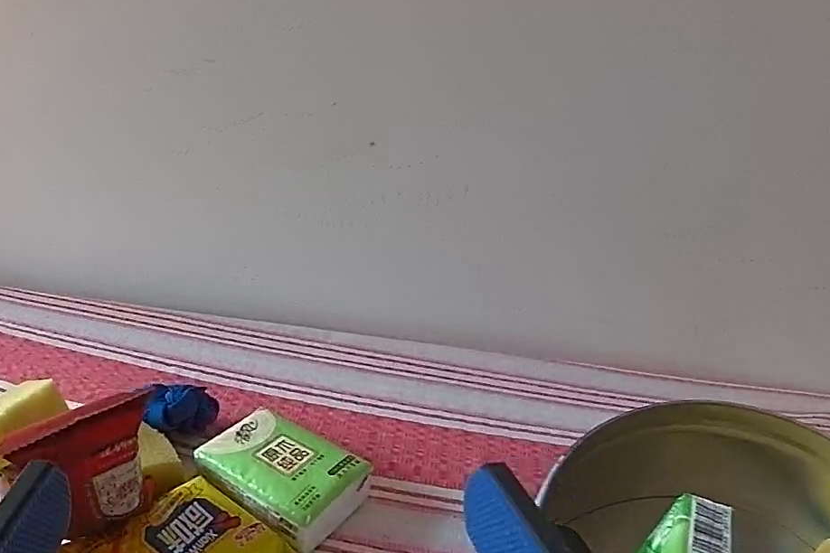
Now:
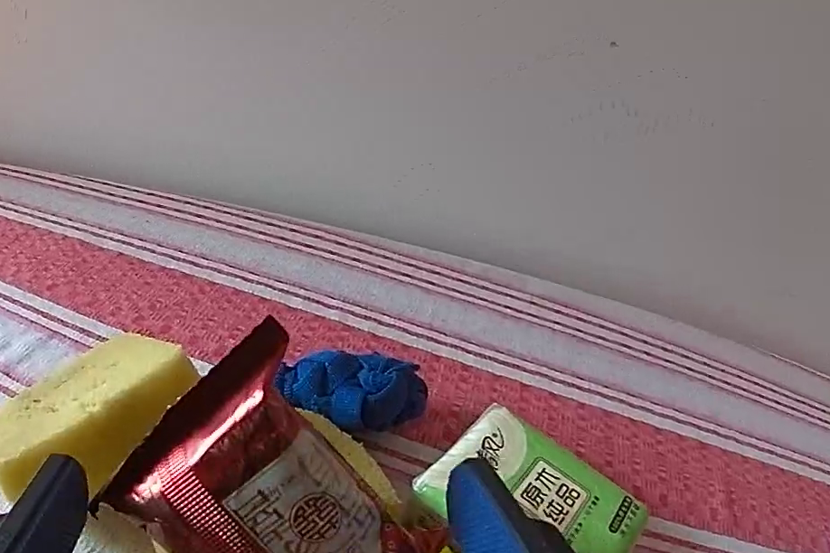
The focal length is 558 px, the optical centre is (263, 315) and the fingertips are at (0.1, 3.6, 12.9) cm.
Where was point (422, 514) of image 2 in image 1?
[202, 473]
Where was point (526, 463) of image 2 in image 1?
[270, 437]
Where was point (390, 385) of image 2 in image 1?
[182, 398]
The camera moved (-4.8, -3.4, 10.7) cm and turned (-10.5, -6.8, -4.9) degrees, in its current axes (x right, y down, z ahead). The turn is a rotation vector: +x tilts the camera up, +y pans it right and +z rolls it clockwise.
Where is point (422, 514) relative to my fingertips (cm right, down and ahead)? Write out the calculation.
Match in image 1: (202, 473)
Lens distortion: too large to triangulate
Estimated depth ≈ 14.9 cm
Right of the camera ≈ 4.6 cm
Down from the camera ≈ 5.7 cm
From the fingertips = (right, down, depth) - fingertips = (4.6, 5.7, 14.9) - (0.1, 3.6, 12.9) = (4.5, 2.1, 2.0) cm
Between the fingers? no
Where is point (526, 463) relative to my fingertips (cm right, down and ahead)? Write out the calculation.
Match in image 1: (270, 437)
Lens distortion: too large to triangulate
Estimated depth ≈ 14.6 cm
Right of the camera ≈ 7.7 cm
Down from the camera ≈ 4.3 cm
From the fingertips = (right, down, depth) - fingertips = (7.7, 4.3, 14.6) - (0.1, 3.6, 12.9) = (7.6, 0.7, 1.7) cm
Between the fingers? no
